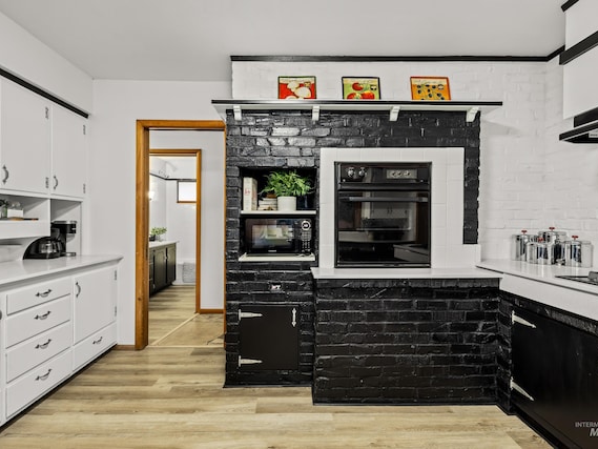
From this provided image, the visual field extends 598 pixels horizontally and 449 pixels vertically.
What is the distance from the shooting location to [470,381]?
279cm

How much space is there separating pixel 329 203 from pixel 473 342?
1385mm

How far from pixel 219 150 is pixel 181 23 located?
8.82ft

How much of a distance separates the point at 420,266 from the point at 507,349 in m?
0.80

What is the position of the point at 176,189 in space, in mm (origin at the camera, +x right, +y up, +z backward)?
(-2525, 712, -8386)

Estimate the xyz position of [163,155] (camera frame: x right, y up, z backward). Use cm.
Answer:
(-183, 94, -552)

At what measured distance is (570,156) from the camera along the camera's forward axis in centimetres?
312

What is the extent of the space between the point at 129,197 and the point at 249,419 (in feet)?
7.77

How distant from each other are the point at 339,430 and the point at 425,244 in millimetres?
1481

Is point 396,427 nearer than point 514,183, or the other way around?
point 396,427

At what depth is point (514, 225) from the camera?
3411mm

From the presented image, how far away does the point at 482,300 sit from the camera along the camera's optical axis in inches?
110

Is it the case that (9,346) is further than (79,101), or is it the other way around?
(79,101)

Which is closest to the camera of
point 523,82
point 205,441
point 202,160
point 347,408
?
point 205,441

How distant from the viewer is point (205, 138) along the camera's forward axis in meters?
5.45

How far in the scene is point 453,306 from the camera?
2785 mm

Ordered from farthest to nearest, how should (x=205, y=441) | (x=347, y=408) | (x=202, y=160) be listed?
(x=202, y=160)
(x=347, y=408)
(x=205, y=441)

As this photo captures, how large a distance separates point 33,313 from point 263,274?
1527mm

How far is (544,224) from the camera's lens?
337cm

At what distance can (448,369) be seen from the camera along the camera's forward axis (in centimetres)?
278

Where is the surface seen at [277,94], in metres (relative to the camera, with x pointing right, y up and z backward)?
(-0.17, 1.05, -3.30)

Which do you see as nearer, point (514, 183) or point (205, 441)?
point (205, 441)

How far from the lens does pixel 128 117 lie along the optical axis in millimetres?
3881
